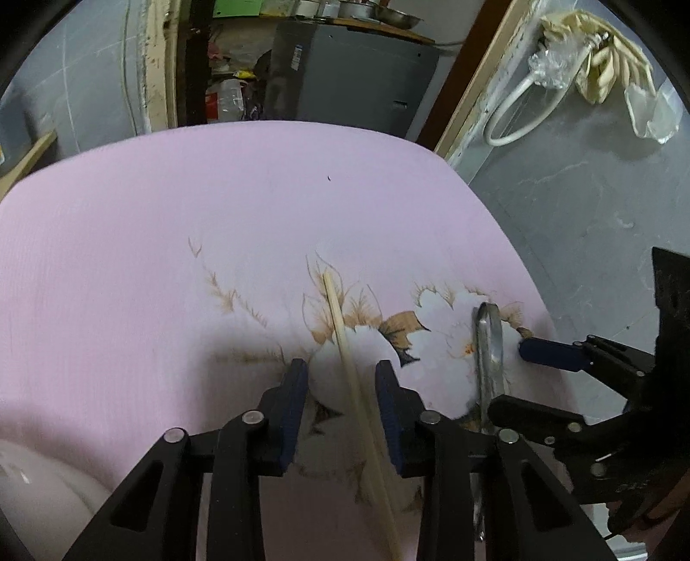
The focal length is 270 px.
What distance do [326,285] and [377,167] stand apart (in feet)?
0.422

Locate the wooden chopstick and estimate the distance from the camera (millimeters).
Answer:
(351, 379), 128 millimeters

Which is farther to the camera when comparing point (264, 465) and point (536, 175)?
point (536, 175)

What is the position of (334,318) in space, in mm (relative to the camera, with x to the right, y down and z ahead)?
(-4, 9, 142)

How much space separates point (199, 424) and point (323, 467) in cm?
5.9

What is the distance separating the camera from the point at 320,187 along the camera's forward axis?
181 mm

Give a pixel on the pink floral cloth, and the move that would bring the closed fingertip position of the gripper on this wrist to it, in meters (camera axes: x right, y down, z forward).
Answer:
(172, 258), offset (-0.098, -0.059, 0.001)

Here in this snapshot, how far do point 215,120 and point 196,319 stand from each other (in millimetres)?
1346

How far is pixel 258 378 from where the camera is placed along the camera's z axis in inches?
4.60

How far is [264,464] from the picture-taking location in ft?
0.205

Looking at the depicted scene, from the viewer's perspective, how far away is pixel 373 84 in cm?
68.0

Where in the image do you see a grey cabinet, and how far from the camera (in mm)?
(345, 77), 629 mm

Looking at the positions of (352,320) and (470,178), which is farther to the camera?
(470,178)

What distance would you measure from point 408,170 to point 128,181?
235 mm

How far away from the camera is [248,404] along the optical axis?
10.9 centimetres

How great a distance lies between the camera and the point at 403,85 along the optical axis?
710 mm

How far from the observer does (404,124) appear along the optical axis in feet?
2.910

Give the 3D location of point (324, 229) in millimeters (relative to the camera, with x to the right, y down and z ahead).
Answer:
(-11, -47, 169)

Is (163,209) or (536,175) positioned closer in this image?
(163,209)

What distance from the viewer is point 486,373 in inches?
5.53
